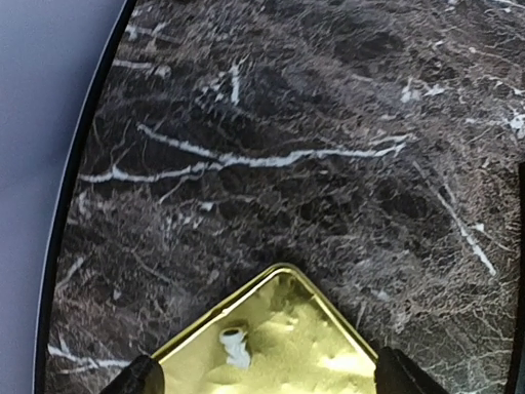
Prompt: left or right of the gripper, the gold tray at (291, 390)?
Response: Right, as far as I can tell.

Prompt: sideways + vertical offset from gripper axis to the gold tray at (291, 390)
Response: It's 1.9 centimeters to the right and 14.5 centimeters down.

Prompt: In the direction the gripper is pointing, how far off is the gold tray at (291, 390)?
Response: Around 8.7 centimeters to go.

